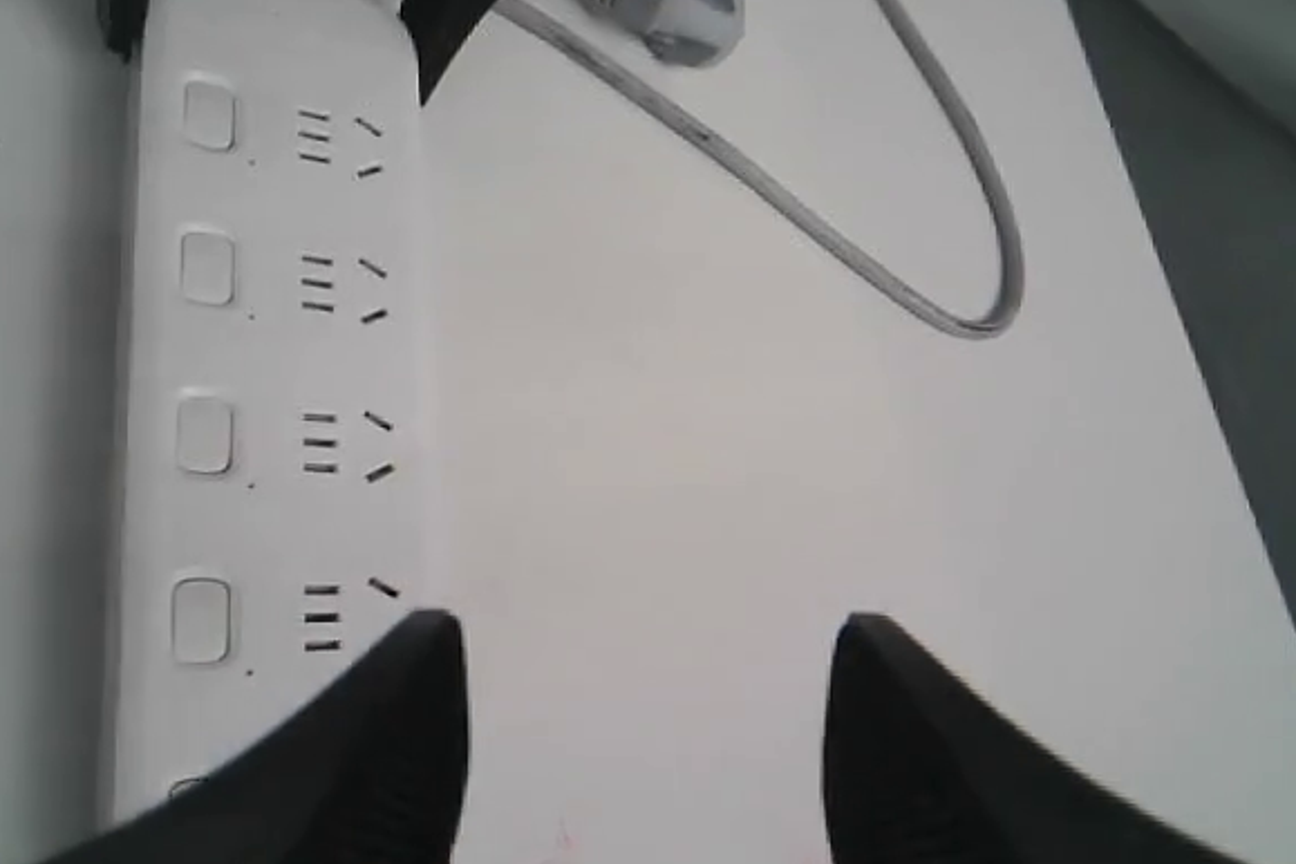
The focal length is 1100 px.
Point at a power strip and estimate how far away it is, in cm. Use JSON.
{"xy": [271, 536], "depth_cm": 25.1}
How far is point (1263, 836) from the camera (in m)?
0.449
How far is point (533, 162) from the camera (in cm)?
35.9
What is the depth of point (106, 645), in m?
0.249
